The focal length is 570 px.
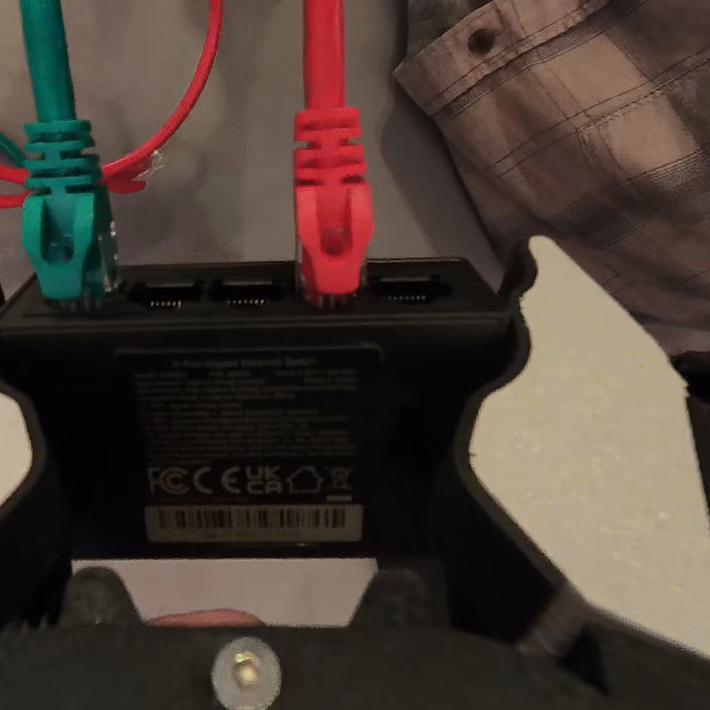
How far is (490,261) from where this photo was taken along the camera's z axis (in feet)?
1.31

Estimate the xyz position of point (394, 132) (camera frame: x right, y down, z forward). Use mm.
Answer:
(22, -140, 352)

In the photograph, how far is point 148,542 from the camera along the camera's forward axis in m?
0.11

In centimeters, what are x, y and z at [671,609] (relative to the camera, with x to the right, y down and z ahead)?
(3.0, 2.4, 6.8)

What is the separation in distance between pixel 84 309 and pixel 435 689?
0.07 meters

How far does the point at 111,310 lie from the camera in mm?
88

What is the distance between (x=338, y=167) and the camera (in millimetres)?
84

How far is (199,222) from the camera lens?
0.28 m

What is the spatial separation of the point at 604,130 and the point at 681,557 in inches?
10.31

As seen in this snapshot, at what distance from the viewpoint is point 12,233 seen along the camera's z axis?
0.23 m

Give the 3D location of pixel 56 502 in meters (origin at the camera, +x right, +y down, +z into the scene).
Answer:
(-0.039, 0.019, 0.072)

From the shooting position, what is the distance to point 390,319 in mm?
92

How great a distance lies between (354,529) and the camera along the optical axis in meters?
0.11

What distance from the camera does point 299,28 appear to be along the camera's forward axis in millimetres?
310
